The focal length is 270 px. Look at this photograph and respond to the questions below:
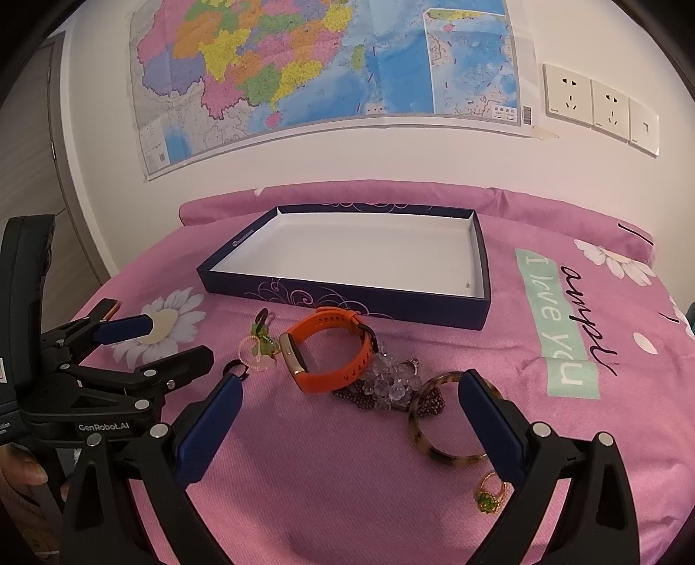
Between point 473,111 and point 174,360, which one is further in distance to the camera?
point 473,111

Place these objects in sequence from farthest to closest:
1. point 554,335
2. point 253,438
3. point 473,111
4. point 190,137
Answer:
point 190,137 > point 473,111 > point 554,335 > point 253,438

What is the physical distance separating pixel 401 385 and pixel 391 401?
1.1cm

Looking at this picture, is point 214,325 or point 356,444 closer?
point 356,444

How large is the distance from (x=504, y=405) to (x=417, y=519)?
0.261 feet

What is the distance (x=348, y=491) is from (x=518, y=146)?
17.86 inches

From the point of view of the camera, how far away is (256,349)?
192 millimetres

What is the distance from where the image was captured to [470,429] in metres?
0.13

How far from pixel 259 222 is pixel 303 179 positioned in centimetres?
14.6

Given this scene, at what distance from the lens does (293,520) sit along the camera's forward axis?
0.10 m

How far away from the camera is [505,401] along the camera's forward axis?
7.8 cm

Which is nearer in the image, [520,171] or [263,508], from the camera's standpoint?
[263,508]

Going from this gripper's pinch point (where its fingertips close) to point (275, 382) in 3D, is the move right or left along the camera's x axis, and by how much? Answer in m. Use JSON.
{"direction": "left", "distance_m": 0.054}

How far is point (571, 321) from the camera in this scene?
0.586 ft

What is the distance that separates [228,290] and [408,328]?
0.19 m

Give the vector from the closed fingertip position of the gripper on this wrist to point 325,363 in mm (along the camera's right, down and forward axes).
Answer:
(-19, 9, 60)

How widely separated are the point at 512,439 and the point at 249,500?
0.449 feet

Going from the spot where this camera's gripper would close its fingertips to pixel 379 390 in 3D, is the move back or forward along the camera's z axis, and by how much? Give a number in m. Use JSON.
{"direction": "forward", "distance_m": 0.022}

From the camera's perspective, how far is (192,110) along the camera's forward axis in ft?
1.32

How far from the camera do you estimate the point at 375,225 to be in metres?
0.35

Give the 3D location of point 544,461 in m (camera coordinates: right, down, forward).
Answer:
(0.053, 0.044, 0.048)

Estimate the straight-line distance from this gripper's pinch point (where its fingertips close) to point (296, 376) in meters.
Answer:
0.04

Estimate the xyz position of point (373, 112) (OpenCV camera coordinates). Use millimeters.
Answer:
(38, -292, 337)

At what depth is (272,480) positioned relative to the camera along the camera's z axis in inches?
4.84

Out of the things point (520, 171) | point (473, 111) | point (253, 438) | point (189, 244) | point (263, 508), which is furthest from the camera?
point (189, 244)

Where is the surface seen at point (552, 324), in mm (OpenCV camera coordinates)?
(176, 21, 181)

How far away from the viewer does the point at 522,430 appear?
63 millimetres
